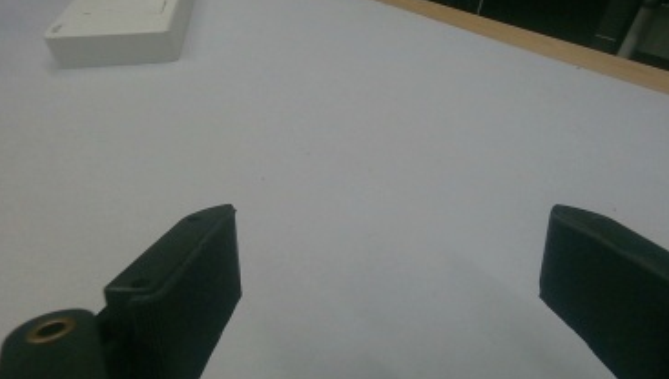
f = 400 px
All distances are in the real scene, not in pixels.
Going straight from point 498,11 to point 651,42 covers 0.649m.
Depth comparison of point 66,279 and point 232,150: the farther is point 232,150.
Between point 248,79 and point 651,42, the one that lies farther from the camera is point 651,42.
Given point 498,11 and point 440,175, the farther one from the lens is point 498,11.
By my estimate, point 560,163 is 0.227m from the camera.
